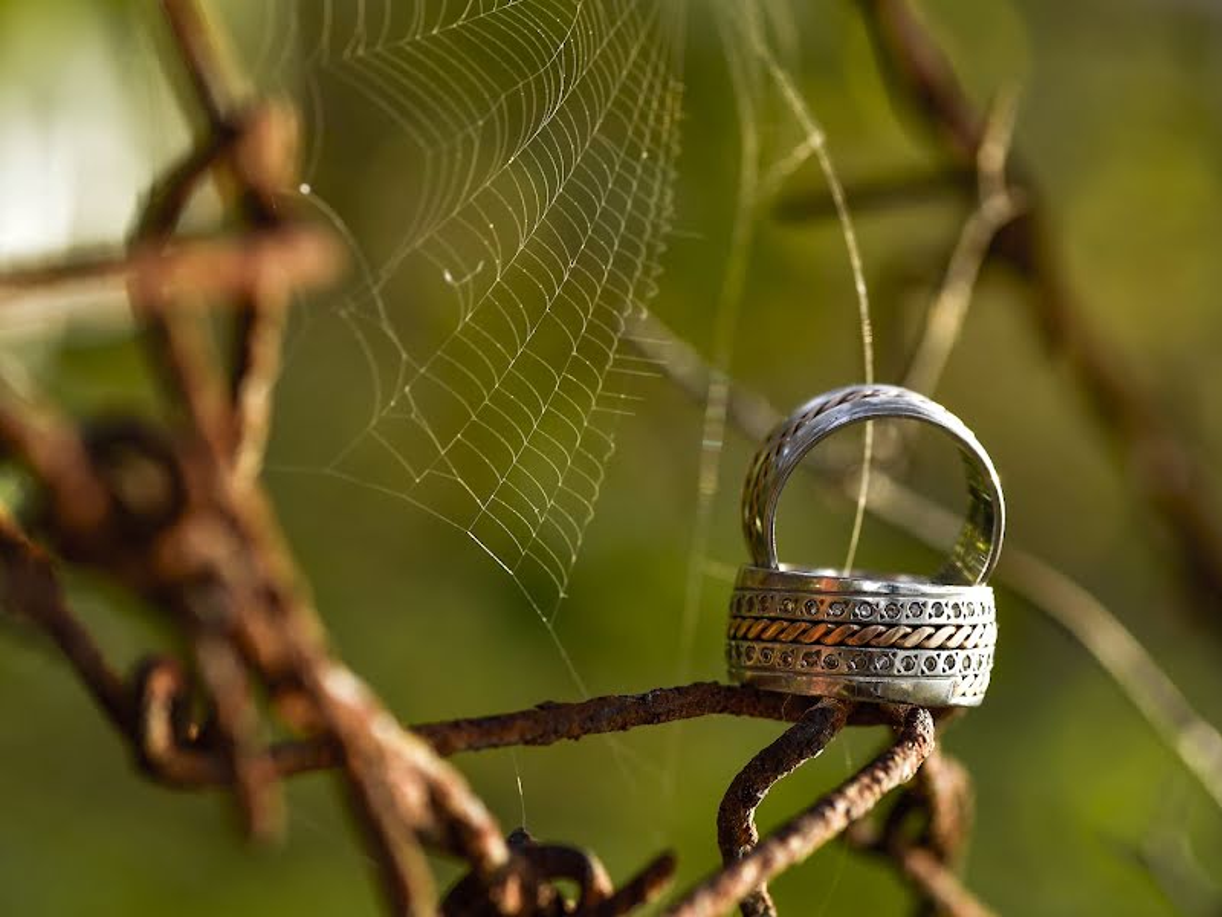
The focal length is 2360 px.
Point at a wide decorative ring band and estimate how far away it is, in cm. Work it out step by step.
Location: (859, 410)
Opposite edges: (761, 450), (1002, 502)
Size in the image = √((1002 - 761)² + (502 - 450)²) = 247 px
Real size ≈ 2.0 cm
Distance = focal length · real size / size in the image = 2360 · 2.0 / 247 = 19.1 cm
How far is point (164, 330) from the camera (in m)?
0.136
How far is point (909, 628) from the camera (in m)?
0.187
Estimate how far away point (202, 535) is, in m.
0.135
